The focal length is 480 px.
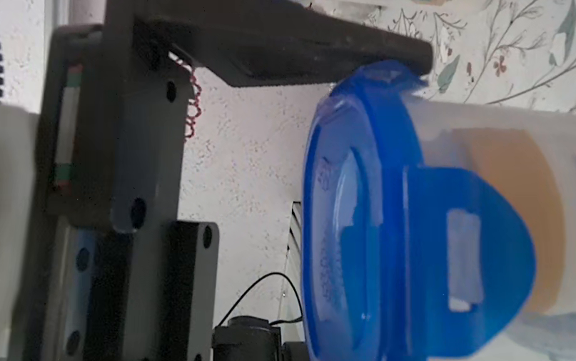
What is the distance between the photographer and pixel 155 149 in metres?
0.134

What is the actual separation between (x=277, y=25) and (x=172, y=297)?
86 millimetres

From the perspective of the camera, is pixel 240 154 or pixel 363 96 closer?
pixel 363 96

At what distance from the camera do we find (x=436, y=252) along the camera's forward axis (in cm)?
9.1

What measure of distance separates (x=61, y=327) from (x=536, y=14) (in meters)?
0.276

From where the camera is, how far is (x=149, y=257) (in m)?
0.140

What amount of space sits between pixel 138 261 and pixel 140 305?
0.012 m

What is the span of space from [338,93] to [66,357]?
0.302 feet

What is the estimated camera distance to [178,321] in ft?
0.506

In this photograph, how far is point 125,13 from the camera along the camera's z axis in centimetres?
11.4

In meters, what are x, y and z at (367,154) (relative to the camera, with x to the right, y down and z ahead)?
(0.017, -0.006, 0.103)

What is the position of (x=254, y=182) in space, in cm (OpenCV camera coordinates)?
(-5.5, 0.0, 77.6)

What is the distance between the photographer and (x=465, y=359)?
97 mm

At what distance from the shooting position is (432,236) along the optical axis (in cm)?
9.1

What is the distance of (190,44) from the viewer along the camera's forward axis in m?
0.128

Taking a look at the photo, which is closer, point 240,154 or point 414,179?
point 414,179

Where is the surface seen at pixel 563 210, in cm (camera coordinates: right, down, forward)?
(5.7, 0.5, 10.0)

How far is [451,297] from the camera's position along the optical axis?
0.302 feet

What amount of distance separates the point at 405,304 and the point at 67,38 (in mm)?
100

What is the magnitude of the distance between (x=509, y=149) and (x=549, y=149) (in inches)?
0.43
